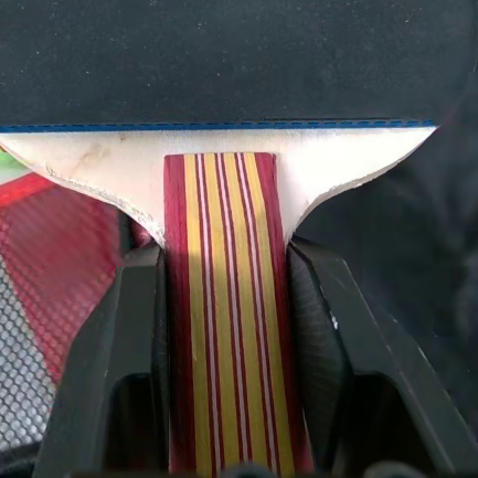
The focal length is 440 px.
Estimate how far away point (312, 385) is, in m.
0.07
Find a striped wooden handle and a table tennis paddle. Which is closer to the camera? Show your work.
Striped wooden handle: at (221, 279), depth ≈ 8.1 cm
Table tennis paddle: at (208, 38), depth ≈ 10.5 cm
Compare the depths: 8.1 < 10.5
Answer: striped wooden handle
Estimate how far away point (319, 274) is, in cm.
7.4
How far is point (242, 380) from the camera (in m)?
0.07
